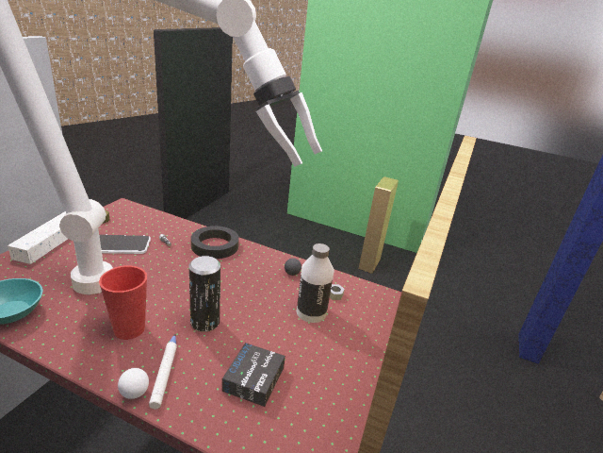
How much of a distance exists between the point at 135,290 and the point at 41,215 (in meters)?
0.725

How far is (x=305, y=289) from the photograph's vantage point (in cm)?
78.7

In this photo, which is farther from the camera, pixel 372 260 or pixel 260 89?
pixel 372 260

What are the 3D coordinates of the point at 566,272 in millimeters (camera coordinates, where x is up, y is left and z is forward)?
(-165, -959, 1528)

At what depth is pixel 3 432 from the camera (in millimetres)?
1242

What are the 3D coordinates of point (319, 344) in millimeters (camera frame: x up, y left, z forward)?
(-215, -33, 767)

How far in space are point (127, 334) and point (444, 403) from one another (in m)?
1.204

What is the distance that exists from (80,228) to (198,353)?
30.5 cm

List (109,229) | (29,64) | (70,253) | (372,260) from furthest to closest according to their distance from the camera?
1. (372,260)
2. (109,229)
3. (70,253)
4. (29,64)

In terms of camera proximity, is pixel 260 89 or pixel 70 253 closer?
pixel 260 89

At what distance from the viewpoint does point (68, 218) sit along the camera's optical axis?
742 mm

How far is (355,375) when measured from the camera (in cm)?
71.5

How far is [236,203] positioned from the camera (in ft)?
8.873

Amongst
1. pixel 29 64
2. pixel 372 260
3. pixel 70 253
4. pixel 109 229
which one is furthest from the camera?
pixel 372 260

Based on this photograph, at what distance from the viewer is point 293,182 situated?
2.538 metres

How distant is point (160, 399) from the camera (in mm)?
619

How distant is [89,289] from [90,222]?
0.472 ft

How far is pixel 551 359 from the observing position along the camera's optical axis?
1.758 metres

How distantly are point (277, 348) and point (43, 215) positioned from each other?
87.7cm

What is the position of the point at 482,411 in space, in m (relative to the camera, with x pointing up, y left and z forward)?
(-0.650, -0.640, 1.491)

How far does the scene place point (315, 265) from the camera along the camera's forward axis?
76.8 cm

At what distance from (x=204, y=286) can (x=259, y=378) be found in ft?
0.579

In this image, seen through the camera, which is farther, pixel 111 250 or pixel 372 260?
pixel 372 260
